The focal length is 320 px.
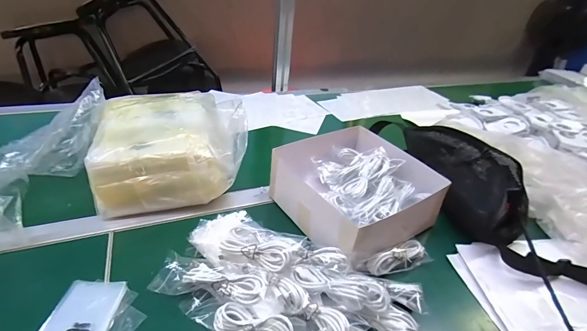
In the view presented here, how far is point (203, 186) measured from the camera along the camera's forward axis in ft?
1.589

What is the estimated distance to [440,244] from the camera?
1.627ft

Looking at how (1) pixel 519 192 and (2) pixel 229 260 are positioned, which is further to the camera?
(1) pixel 519 192

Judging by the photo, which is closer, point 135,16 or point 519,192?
point 519,192

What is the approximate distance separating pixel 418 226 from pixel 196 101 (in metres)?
0.424

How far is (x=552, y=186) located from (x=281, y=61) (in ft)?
2.324

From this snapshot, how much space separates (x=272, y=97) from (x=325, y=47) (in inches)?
73.55

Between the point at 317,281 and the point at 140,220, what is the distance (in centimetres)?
29.2

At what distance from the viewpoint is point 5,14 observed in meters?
1.857

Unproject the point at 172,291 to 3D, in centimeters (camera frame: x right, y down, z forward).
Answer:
(-14.7, 15.3, 38.7)

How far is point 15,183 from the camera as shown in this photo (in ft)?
1.479

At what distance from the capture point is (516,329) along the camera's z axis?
0.386 metres

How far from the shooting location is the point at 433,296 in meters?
0.412

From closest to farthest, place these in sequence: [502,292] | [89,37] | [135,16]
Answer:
[502,292] < [89,37] < [135,16]

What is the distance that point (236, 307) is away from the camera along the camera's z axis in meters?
0.368

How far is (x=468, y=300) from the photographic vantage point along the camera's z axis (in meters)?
0.420

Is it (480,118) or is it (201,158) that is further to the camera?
(480,118)

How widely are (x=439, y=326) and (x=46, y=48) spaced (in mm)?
1649

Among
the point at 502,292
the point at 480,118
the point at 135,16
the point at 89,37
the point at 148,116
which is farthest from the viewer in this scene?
the point at 135,16

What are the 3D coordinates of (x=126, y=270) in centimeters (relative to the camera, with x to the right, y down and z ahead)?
(-21.6, 13.5, 41.0)

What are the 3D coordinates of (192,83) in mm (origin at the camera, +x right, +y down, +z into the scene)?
(-496, -403, 1562)

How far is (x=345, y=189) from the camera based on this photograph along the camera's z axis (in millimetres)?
514

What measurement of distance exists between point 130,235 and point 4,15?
225.0 centimetres
